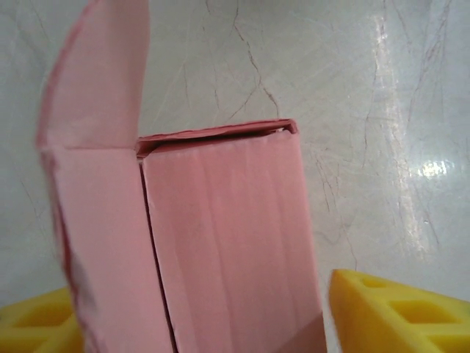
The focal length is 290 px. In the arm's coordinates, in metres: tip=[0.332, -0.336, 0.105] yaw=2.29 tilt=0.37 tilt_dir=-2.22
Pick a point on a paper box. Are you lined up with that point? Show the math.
Paper box: at (183, 232)
Spot straight below the gripper: (233, 286)
Error right in the picture ≈ -0.010 m
Error up in the picture ≈ 0.025 m
Picture right, in the arm's axes = (cos(yaw), sin(yaw)) = (cos(2.29), sin(2.29)) = (-0.659, 0.752)
Picture up, in the arm's axes = (-sin(yaw), cos(yaw)) = (-0.752, -0.659)
Move = error right × picture right + error up × picture up = -0.010 × (-0.659, 0.752) + 0.025 × (-0.752, -0.659) = (-0.012, -0.024) m
Target = tip + move = (0.332, -0.336) + (-0.012, -0.024) = (0.320, -0.360) m
Distance to move = √((-0.012)² + (-0.024)²) = 0.027 m
Lined up (within 0.02 m)? 0.027 ≥ 0.02, so no
